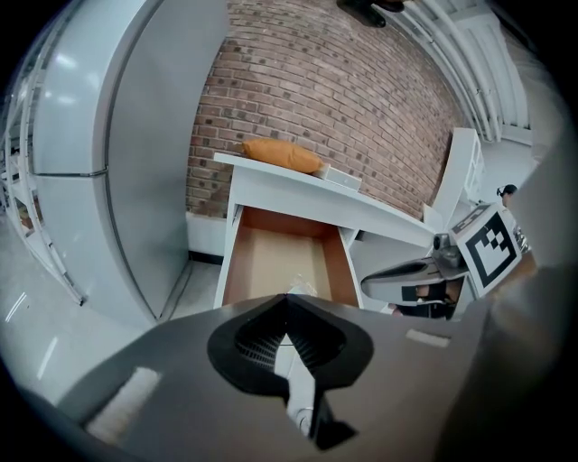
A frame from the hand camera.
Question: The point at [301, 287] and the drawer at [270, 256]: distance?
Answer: Somewhere around 11.9 centimeters.

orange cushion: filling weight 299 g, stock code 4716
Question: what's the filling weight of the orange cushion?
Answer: The orange cushion's filling weighs 299 g.

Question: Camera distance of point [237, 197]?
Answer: Roughly 26.0 centimeters.

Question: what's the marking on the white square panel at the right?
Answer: It has a blocky black-and-white fiducial-style pattern with a thick black border.

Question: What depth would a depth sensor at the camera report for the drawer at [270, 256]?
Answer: 37.6 centimeters.

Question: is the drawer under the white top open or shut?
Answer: Pulled open

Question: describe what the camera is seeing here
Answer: A fisheye view over a dark gripper shows an open drawer in a white unit with an orange cushion on top, a brick wall behind, and a tall grey fridge-like cabinet to the left.

